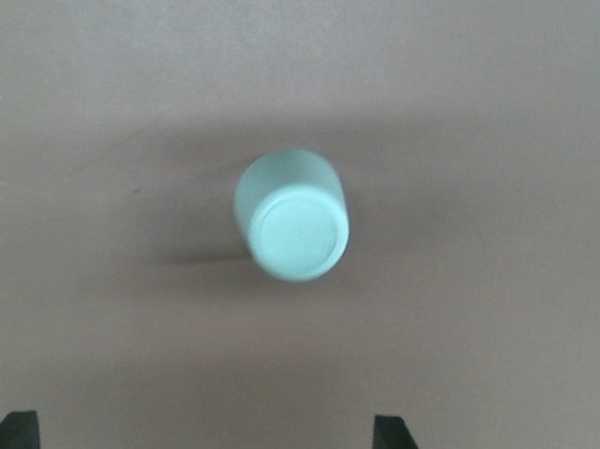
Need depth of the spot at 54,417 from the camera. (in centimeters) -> 43
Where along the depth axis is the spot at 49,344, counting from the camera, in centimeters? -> 41
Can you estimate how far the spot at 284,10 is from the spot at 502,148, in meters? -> 0.18
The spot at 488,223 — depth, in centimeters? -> 42
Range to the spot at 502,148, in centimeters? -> 40
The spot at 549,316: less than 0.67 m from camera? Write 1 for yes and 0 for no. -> 1
